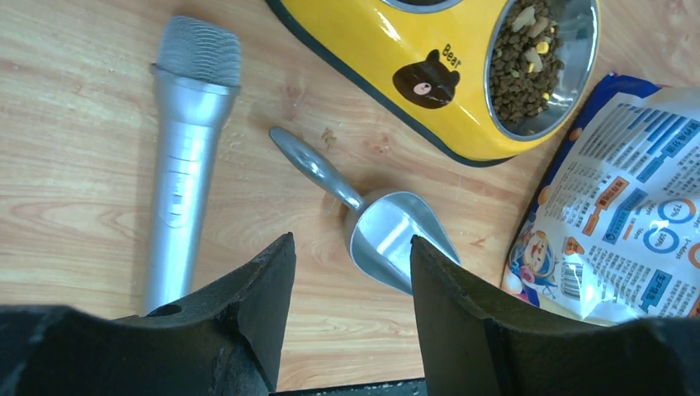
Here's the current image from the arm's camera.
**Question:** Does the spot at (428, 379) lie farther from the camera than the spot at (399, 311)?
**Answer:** no

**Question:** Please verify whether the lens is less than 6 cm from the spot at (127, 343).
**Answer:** yes

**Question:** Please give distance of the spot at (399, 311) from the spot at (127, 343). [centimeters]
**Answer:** 39 cm

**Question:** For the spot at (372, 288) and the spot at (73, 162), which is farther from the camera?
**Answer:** the spot at (372, 288)

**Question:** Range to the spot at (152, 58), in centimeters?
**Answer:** 22 cm

